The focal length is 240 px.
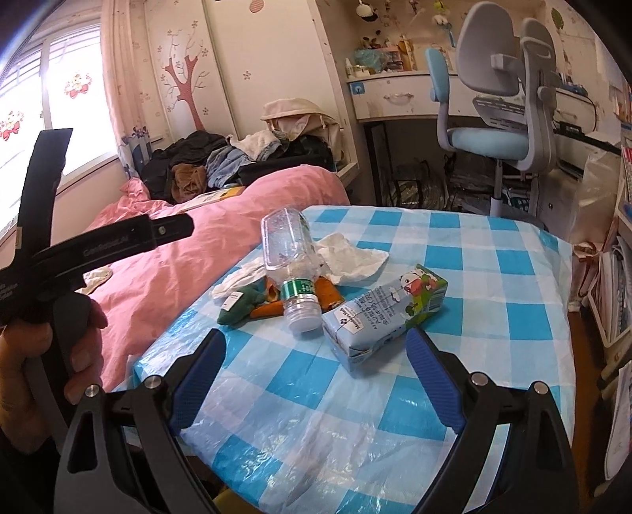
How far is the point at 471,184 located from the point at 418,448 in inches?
52.87

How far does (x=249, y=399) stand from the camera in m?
0.200

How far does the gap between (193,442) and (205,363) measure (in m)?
0.163

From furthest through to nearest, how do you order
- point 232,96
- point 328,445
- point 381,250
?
point 232,96 > point 381,250 > point 328,445

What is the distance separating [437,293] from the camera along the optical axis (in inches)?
8.49

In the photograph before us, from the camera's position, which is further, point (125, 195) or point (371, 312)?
point (125, 195)

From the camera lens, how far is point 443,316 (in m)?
0.231

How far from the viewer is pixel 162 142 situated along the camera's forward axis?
1.304m

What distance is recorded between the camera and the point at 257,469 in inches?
5.47

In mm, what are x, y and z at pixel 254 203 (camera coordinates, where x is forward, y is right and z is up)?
(551, -144, 146)

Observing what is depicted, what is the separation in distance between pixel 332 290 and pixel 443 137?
680 mm

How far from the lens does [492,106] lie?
43.2cm

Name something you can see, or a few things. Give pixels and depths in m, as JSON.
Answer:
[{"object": "milk carton", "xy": [385, 316], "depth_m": 0.200}, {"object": "table", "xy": [494, 245], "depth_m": 0.295}]

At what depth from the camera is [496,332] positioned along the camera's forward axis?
190 mm

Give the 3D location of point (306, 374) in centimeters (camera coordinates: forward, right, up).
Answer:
(21.6, -0.9, -10.3)

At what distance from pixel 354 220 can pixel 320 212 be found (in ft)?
0.305

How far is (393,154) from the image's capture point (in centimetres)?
141.7

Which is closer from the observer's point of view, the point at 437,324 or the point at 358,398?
the point at 358,398
